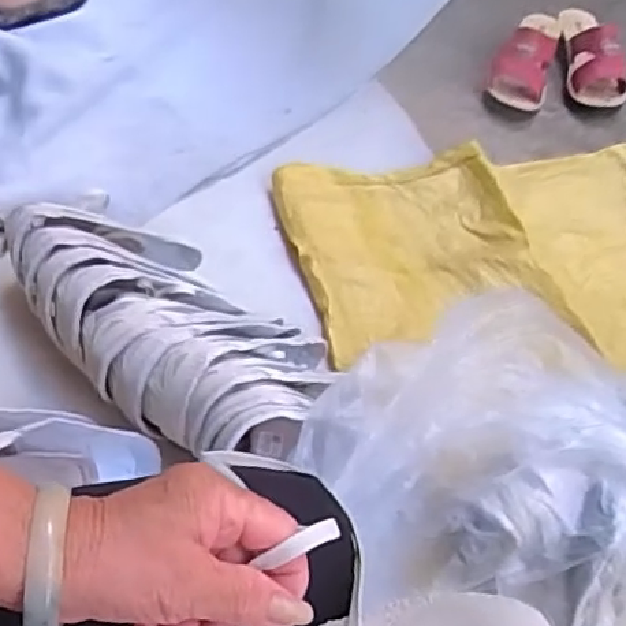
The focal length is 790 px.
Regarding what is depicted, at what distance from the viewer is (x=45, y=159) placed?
1.079 metres

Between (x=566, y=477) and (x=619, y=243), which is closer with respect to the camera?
(x=566, y=477)

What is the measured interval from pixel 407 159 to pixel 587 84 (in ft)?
1.047

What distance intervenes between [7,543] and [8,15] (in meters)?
1.194

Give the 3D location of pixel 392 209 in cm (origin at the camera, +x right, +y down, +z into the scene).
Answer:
(9.9, -13.2, 111.6)

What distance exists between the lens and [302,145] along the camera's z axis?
1.209 metres

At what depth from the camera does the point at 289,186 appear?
1.095 metres

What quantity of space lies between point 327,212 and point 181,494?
812mm

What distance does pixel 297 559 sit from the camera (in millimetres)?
313

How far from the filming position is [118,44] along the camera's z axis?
125.7cm

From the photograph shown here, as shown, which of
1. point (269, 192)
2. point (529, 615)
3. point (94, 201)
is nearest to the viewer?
point (529, 615)

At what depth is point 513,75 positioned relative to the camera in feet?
4.246

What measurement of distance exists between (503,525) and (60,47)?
97.1 centimetres

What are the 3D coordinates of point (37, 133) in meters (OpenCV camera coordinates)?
(-0.385, -0.247, 1.089)

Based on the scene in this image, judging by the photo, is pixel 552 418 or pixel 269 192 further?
pixel 269 192

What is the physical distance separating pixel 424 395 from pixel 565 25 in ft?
3.024

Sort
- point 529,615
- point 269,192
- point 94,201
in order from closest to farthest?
1. point 529,615
2. point 94,201
3. point 269,192

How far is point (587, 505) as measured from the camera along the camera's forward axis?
2.372 feet

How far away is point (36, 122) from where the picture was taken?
109.7 cm

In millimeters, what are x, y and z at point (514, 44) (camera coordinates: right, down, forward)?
(283, -384, 1293)

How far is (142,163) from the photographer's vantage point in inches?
43.62

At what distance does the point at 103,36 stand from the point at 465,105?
571 millimetres
